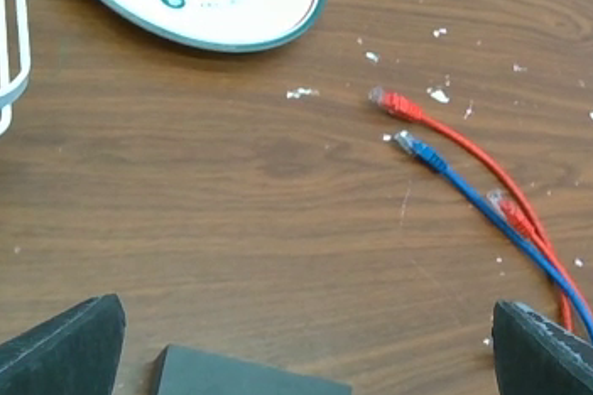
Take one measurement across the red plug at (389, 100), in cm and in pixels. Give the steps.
Actual size ≈ 4.3 cm
Edge pixels: (370, 91), (422, 117)
Size in pixels = √((422 − 370)² + (117 − 91)²) = 58 px
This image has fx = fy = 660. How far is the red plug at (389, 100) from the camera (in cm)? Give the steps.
Depth = focal length × actual size ÷ size in pixels = 660 × 4.3 ÷ 58 = 48.9 cm
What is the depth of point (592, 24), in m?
0.710
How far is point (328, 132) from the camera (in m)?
0.457
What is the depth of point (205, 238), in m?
0.375
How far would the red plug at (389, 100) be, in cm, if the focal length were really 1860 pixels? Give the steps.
Depth = focal length × actual size ÷ size in pixels = 1860 × 4.3 ÷ 58 = 137.9 cm
